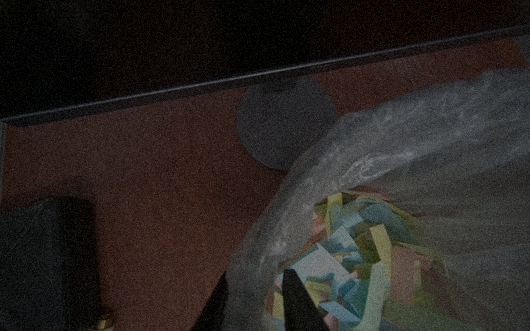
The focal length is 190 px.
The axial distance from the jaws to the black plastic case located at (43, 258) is 10.5 cm.
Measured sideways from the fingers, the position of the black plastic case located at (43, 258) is 28.9 cm left.
